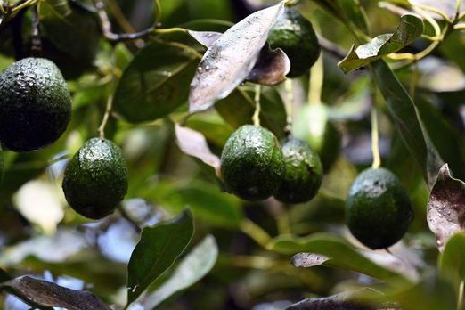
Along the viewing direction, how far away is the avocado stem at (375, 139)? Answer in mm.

1430 mm.

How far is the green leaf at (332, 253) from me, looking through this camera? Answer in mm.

1309 mm.

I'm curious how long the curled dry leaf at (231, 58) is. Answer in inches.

4.9 in.

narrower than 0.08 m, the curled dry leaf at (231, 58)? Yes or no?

Yes.

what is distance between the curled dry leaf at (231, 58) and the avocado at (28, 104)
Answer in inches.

7.9 in.

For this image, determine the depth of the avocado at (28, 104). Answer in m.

1.161 m.

